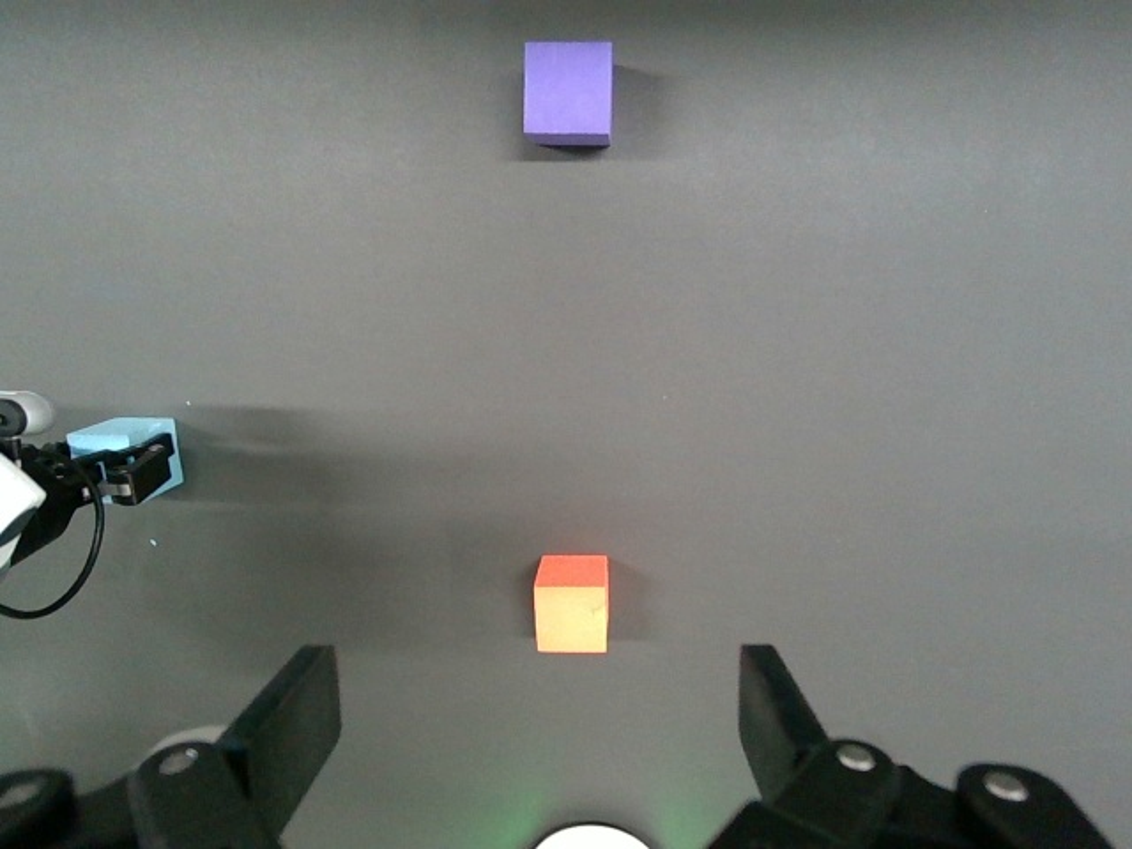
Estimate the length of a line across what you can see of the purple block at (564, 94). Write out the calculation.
Physical size ≈ 6.1 cm
Opposite edges: (524, 94), (611, 94)
Apparent size = 611 - 524 = 87 px
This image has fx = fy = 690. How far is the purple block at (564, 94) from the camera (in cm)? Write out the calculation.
Distance from the camera = focal length · physical size / apparent size = 690 · 6.1 / 87 = 48.4 cm
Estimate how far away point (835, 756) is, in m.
0.10
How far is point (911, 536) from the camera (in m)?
0.59
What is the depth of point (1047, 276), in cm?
53.3
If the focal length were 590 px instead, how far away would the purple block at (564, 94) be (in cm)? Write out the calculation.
Distance from the camera = focal length · physical size / apparent size = 590 · 6.1 / 87 = 41.4 cm
